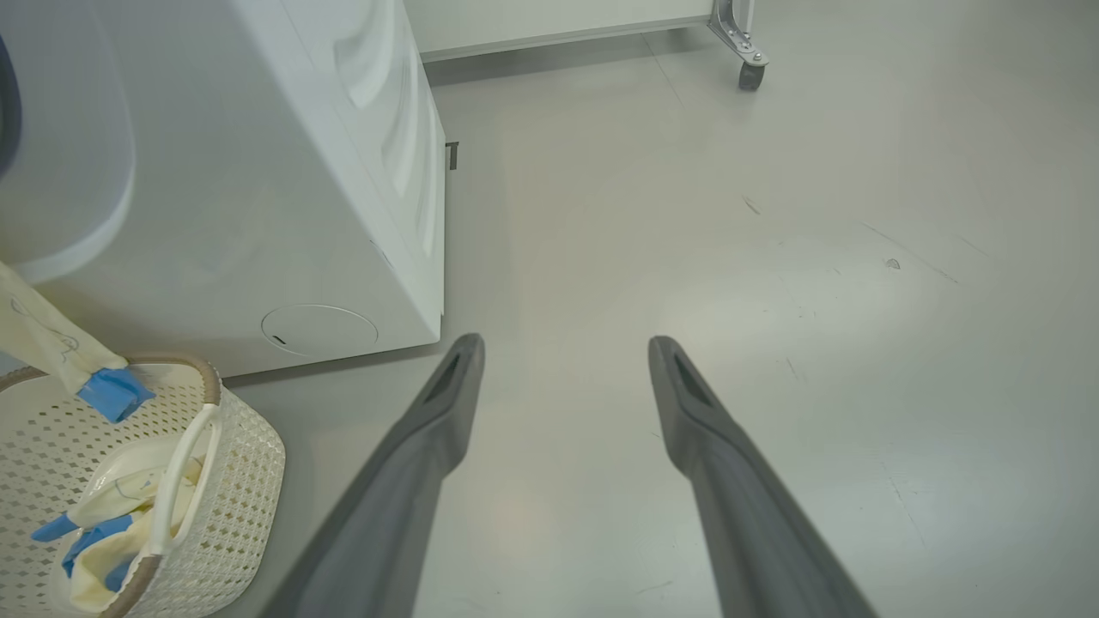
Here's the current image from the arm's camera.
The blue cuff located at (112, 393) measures 41 mm across.
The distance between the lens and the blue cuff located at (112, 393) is 325 mm.
